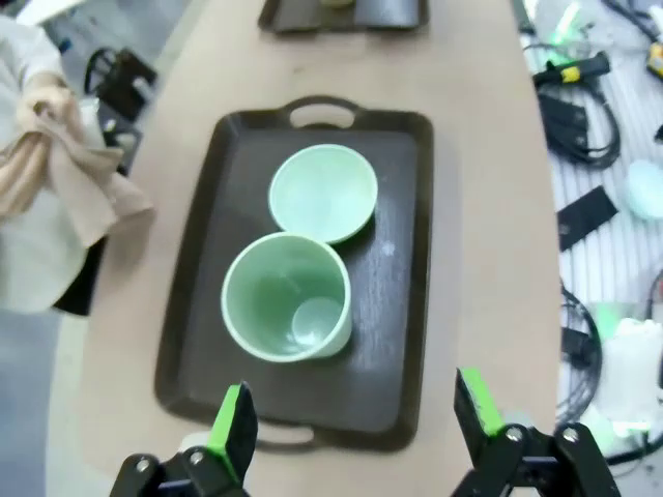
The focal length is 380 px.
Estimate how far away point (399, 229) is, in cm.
42.0
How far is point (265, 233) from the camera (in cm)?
44.0
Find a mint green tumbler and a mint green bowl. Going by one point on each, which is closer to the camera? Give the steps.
Mint green tumbler: pixel (286, 285), depth: about 33.9 cm
Mint green bowl: pixel (323, 191), depth: about 42.1 cm
Depths: 33.9 < 42.1
Closer to the camera: mint green tumbler
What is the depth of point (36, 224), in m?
0.416
